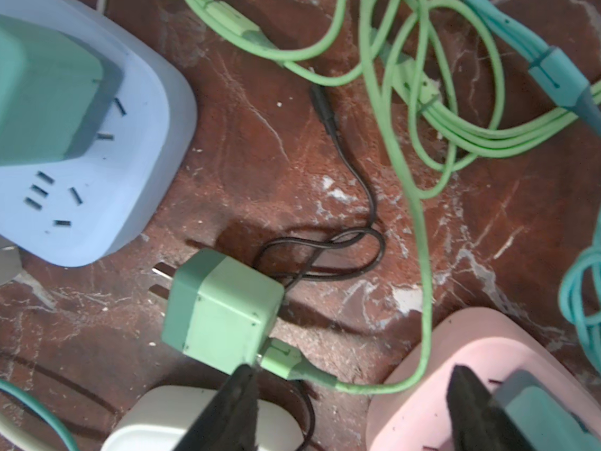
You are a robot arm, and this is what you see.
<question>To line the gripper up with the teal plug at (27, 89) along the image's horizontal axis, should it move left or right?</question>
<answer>left</answer>
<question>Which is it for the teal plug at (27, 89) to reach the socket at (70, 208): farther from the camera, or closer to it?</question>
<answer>farther</answer>
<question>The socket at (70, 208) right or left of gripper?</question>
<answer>left</answer>
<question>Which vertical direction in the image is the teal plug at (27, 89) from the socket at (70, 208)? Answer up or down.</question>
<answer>up</answer>
